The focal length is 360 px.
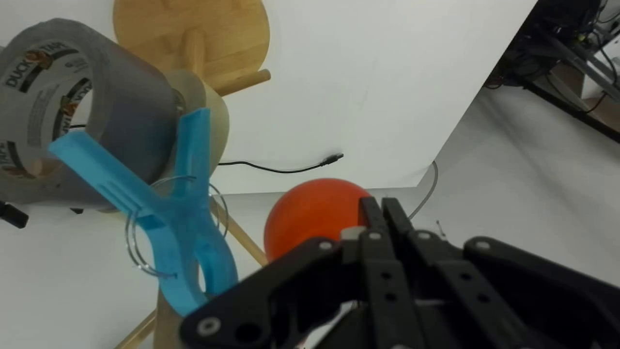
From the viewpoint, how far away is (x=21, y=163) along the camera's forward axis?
200mm

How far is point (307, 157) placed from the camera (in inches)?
23.76

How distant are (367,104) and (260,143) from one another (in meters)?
0.175

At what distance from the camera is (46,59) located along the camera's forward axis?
0.196 m

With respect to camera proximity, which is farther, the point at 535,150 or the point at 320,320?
the point at 535,150

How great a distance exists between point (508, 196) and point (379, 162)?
0.381 meters

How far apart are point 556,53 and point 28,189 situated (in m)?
0.998

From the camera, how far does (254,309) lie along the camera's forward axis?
0.301 feet

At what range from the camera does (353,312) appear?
0.094 m

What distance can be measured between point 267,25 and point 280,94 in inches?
4.15

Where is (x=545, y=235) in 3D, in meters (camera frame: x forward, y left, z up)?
(0.763, -0.502, -0.129)

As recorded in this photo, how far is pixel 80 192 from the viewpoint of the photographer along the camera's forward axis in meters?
0.192

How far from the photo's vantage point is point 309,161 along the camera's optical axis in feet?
2.013

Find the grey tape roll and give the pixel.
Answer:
(137, 113)

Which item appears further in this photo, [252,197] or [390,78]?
[252,197]

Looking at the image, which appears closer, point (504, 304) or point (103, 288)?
point (504, 304)

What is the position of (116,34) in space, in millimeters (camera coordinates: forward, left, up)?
(378, 208, 150)

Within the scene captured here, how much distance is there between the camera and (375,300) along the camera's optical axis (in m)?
0.088
